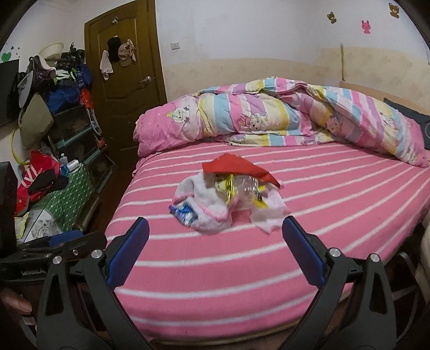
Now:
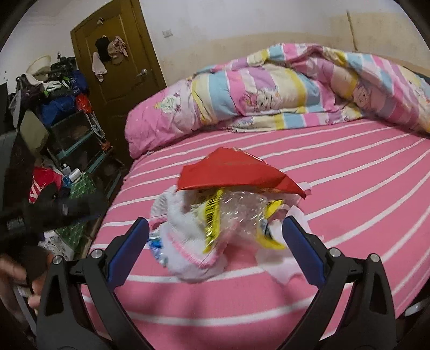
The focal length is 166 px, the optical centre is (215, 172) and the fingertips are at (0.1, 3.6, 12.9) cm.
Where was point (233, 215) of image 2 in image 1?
[240, 187]
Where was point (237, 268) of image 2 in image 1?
[239, 224]
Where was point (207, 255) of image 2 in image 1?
[223, 212]
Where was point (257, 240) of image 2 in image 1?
[253, 202]
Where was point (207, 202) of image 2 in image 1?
[225, 180]
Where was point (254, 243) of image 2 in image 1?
[250, 208]
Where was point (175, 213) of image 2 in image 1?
[201, 188]
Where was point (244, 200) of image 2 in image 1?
[246, 180]
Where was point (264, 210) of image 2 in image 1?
[257, 187]
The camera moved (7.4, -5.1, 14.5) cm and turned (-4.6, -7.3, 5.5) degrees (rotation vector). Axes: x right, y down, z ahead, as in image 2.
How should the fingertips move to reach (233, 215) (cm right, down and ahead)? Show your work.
Same point in image 1: (240, 187)
Lens distortion: small
Without the rotation = (240, 187) rotated by (4.6, 7.3, -5.5) degrees = (263, 170)
Disparity in y = 170 − 215 = -45 px
Pixels from centre = 170 − 172 = -2 px
Depth = (focal length × move down − pixels from centre × move ahead) ÷ disparity = (166 × (-5.1) − (-2) × 14.5) ÷ (-45) = (-846.6 − (-29)) ÷ (-45) = -817.6 ÷ (-45) = 18.2 cm
Right of the camera = (x − centre x) × depth ÷ focal length = (233 − 215) × 18.2 ÷ 166 = 2.0 cm
Down from the camera = (y − centre y) × depth ÷ focal length = (215 − 172) × 18.2 ÷ 166 = 4.7 cm
From the fingertips = (right, down, depth) − fingertips = (2.0, 4.7, 18.2) − (0.1, 3.6, 12.9) = (1.9, 1.1, 5.3) cm
Between the fingers? no
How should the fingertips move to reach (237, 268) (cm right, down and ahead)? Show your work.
Same point in image 1: (239, 224)
Lens distortion: too large to triangulate
Estimated depth ≈ 19.7 cm
Right of the camera ≈ 2.9 cm
Down from the camera ≈ 12.9 cm
From the fingertips = (right, down, depth) − fingertips = (2.9, 12.9, 19.7) − (0.1, 3.6, 12.9) = (2.8, 9.3, 6.8) cm
Between the fingers? no
